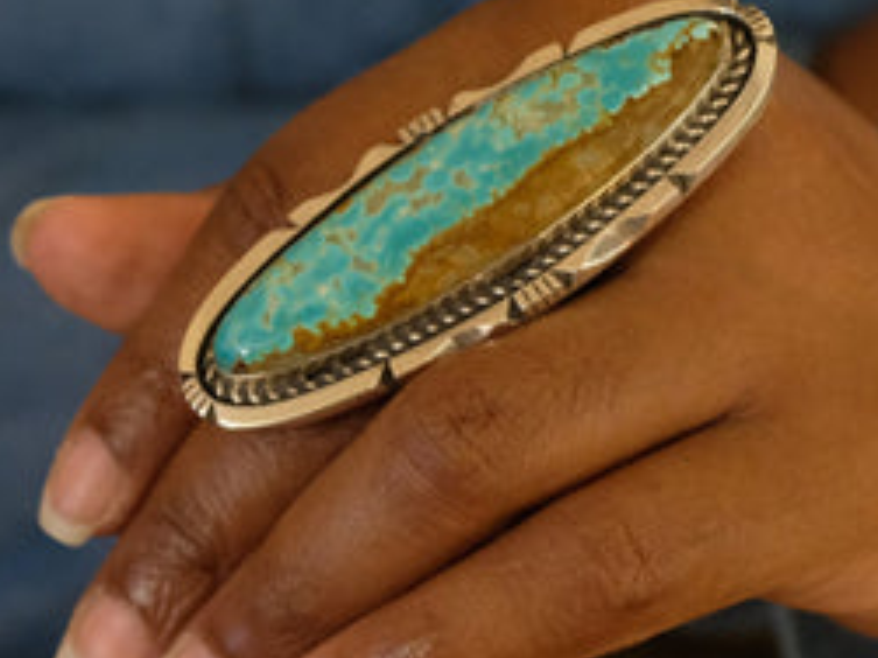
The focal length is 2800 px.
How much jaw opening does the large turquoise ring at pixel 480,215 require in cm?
About 2.6cm.
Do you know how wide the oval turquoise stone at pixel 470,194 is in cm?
About 1.7cm.
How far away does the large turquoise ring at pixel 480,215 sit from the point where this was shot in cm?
About 32.5cm.
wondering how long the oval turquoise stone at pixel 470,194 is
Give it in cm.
About 7.1cm.
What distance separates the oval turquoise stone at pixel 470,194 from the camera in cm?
About 32.6cm.
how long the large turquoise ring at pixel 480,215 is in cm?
About 8.0cm.
